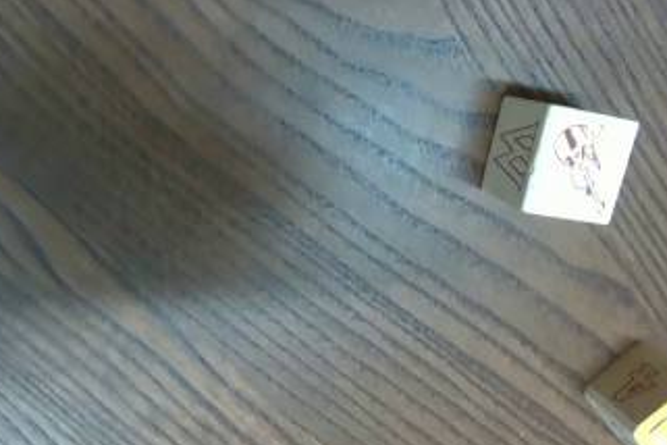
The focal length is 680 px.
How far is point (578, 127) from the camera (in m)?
0.19
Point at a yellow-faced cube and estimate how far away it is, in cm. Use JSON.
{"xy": [651, 400], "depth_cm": 22.8}
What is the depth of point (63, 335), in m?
0.20
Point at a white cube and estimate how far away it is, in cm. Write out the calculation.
Location: (557, 159)
Edge pixels: (491, 148), (623, 176)
Apparent size = √((623 − 491)² + (176 − 148)²) = 135 px
Physical size ≈ 3.8 cm
Distance from the camera = focal length × physical size / apparent size = 680 × 3.8 / 135 = 19.1 cm
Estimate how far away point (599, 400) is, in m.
0.24
